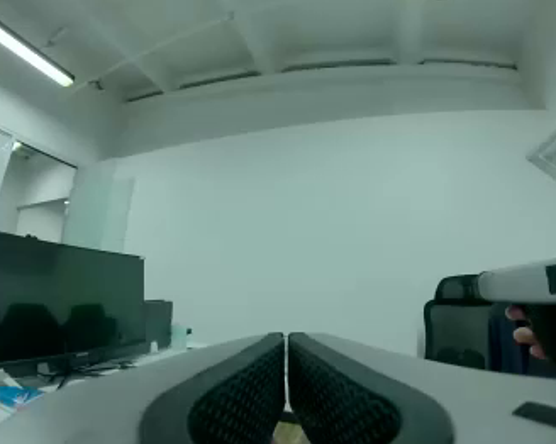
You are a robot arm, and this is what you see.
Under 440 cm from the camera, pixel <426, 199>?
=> yep
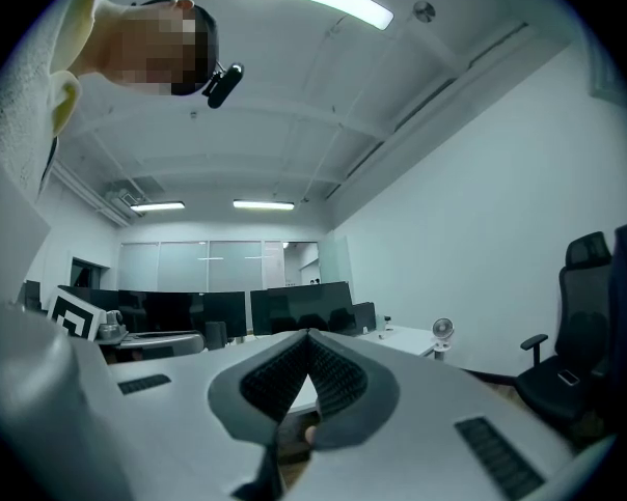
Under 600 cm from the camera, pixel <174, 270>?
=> yep
